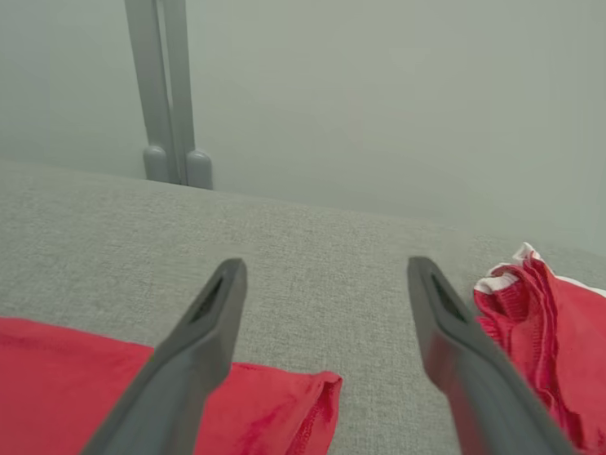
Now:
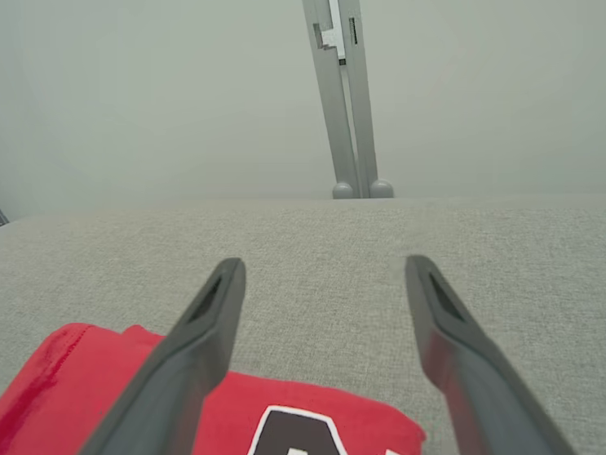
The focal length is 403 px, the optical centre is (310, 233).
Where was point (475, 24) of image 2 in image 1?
[303, 7]
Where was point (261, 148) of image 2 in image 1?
[57, 86]
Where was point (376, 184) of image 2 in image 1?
[193, 154]
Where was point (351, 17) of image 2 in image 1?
out of view
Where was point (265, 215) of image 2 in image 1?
[2, 189]
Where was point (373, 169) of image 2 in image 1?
[189, 135]
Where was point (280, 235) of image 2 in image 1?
[8, 221]
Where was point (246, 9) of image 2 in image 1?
out of view
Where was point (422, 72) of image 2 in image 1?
[246, 43]
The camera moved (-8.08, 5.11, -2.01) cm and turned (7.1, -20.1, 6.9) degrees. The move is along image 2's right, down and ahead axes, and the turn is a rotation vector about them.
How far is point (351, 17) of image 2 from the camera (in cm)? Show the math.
Match in image 1: out of view, so can't triangulate
Depth ≈ 58.6 cm
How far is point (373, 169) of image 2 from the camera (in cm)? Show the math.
Match in image 1: (189, 135)
Lens distortion: small
Without the rotation = (189, 135) rotated by (-7.1, 20.1, -6.9) degrees = (327, 196)
Parallax in x = 327 - 373 = -46 px
Pixels from centre = 327 - 310 = 17 px
Depth = (focal length * move right - pixels from centre * move ahead) / parallax = (403 * (-8.08) - 17 * (-2.01)) / (-46) = (-3256.24 - (-34.17)) / (-46) = -3222.07 / (-46) = 70.0 cm
